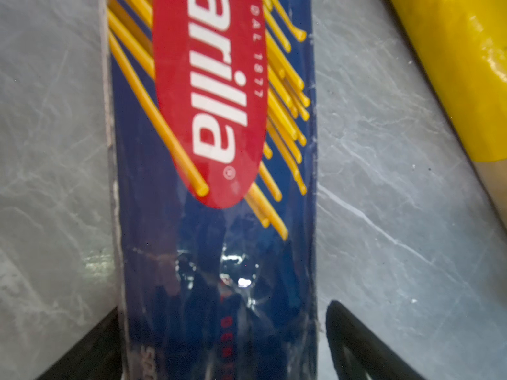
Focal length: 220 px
The end effector reaches the Barilla box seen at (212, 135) with its fingertips after moving 0.4 cm to the left, 7.4 cm up and 0.2 cm back.
